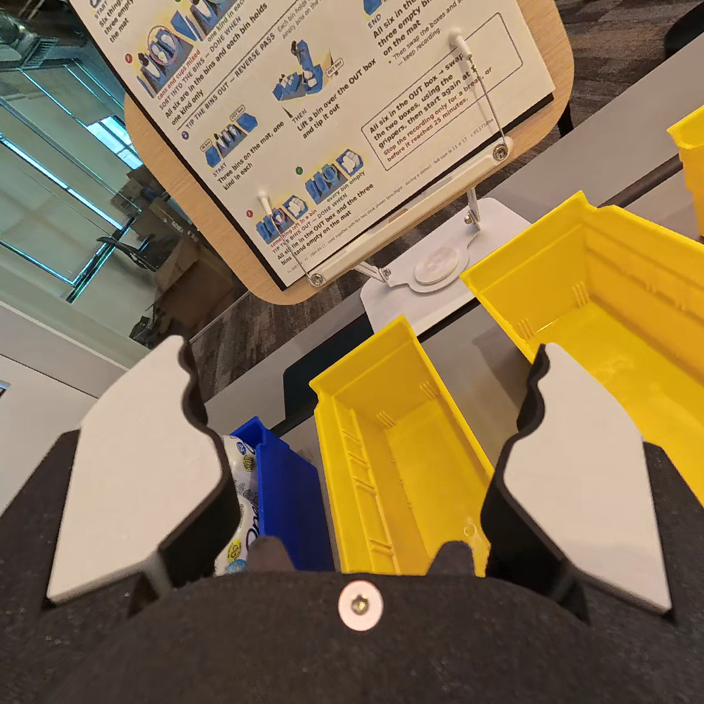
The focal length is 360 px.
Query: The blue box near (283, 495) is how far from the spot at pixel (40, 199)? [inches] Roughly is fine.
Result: Roughly 210 in.
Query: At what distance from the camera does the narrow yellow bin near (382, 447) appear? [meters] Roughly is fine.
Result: Around 0.35 m.
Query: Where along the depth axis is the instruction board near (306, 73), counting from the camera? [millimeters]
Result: Around 296 mm.
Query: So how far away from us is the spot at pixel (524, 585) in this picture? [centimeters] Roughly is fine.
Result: Maybe 7 cm.
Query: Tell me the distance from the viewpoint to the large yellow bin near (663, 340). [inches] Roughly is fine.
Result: It's about 10 in away.
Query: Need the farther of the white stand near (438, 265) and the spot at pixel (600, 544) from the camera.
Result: The white stand near (438, 265) is the more distant one.
